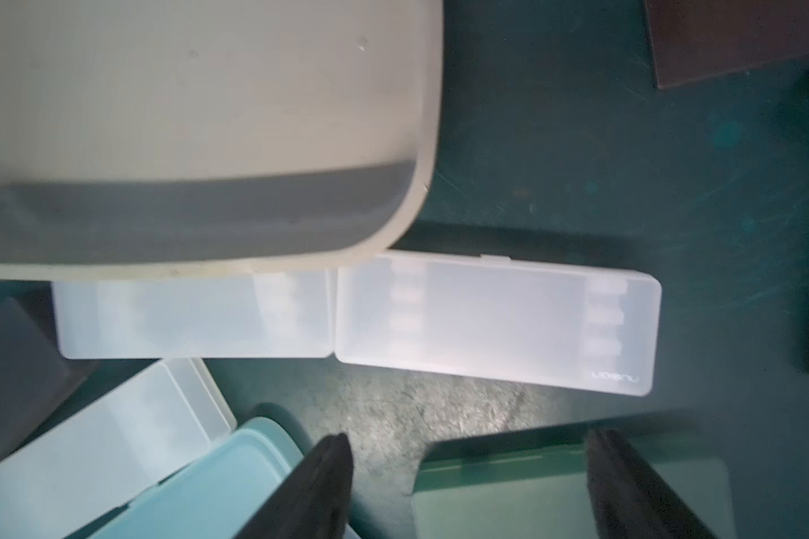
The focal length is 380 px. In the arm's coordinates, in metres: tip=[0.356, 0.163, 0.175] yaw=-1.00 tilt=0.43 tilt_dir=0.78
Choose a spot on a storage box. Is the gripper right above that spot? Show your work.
Storage box: at (497, 318)
Spot straight below the gripper: (489, 330)
Error right in the image ≈ 0.005 m
Error up in the image ≈ 0.008 m
Image right, in the arm's axes = (cos(yaw), sin(yaw)) = (cos(-1.00), sin(-1.00)) = (0.540, -0.841)
Image up, in the arm's axes = (-sin(yaw), cos(yaw)) = (0.841, 0.540)
Move = error right * image right + error up * image up = 0.005 * (0.540, -0.841) + 0.008 * (0.841, 0.540) = (0.009, 0.000) m
Goal = tip + move = (0.356, 0.163) + (0.009, 0.000) = (0.365, 0.163) m
Distance to move = sqrt(0.009^2 + 0.000^2) = 0.009 m
Lined up (within 0.02 m)? 0.009 < 0.02, so yes
